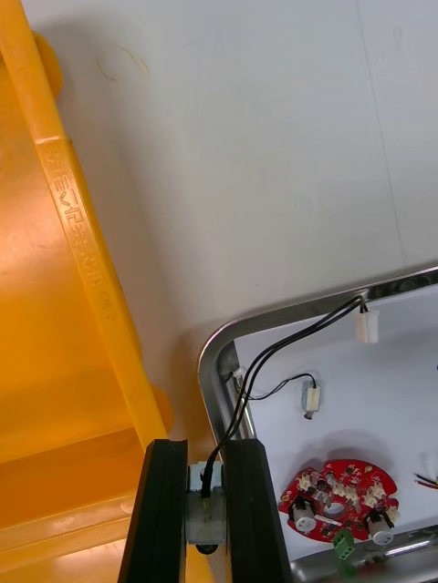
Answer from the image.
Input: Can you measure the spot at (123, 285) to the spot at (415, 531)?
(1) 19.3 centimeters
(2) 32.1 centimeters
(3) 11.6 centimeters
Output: (2) 32.1 centimeters
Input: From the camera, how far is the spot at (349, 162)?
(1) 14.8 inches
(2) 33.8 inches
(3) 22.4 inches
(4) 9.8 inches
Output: (4) 9.8 inches
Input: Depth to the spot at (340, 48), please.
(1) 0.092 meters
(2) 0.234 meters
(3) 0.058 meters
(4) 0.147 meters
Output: (2) 0.234 meters
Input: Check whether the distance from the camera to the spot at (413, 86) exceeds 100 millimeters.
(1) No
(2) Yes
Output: (2) Yes
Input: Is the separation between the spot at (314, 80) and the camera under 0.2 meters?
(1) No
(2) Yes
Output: (1) No
